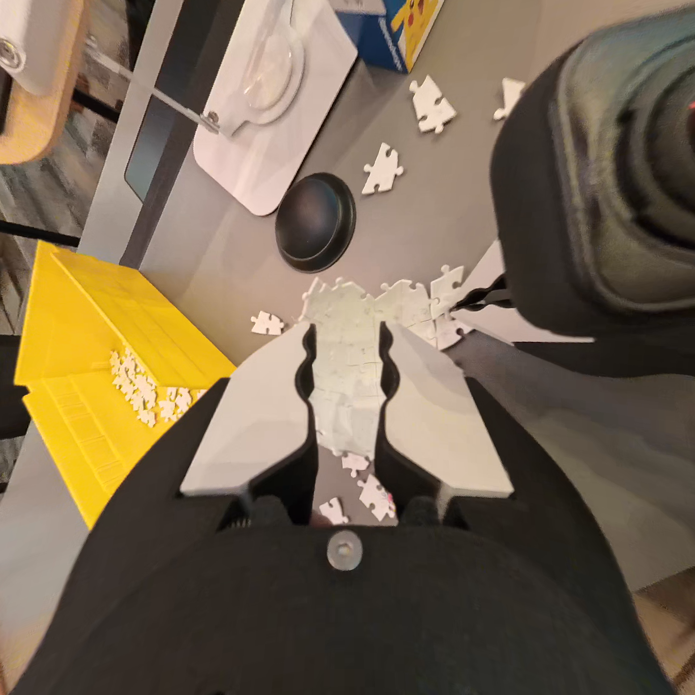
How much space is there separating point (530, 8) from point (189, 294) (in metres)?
0.402

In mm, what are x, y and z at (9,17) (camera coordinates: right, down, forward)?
(-170, -166, 147)

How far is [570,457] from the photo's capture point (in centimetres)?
19.2

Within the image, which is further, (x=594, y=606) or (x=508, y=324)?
(x=508, y=324)

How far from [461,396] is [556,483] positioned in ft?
0.097

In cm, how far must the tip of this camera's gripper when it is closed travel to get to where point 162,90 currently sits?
47.1

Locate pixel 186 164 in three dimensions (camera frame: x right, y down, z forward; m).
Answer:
(-0.202, -0.229, 0.365)

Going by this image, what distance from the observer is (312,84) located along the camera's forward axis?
0.878ft

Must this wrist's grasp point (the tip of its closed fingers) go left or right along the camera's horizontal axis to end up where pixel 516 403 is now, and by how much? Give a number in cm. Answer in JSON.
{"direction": "right", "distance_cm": 11.9}

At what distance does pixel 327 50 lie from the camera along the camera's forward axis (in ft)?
0.849

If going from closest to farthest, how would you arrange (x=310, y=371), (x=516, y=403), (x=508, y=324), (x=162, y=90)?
(x=310, y=371) → (x=508, y=324) → (x=516, y=403) → (x=162, y=90)

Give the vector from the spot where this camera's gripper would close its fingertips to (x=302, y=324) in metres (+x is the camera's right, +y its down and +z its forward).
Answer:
(-0.019, 0.001, -0.022)

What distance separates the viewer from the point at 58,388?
41.6cm

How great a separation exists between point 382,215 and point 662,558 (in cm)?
29.3

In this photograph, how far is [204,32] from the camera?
1.108 ft

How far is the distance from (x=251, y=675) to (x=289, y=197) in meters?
0.304

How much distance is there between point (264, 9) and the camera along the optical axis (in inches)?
11.32

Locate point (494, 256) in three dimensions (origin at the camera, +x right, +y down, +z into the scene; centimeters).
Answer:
(8.1, -5.0, 16.0)

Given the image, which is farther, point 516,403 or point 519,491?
point 516,403

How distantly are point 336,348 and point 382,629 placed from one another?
165mm

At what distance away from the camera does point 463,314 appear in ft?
0.618

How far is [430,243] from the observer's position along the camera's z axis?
229mm

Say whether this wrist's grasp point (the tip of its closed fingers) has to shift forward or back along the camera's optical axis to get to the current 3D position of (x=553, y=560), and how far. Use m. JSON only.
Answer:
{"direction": "back", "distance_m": 0.092}

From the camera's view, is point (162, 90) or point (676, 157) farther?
point (162, 90)

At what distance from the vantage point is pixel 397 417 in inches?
3.09

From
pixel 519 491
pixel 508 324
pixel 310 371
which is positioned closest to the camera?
pixel 519 491
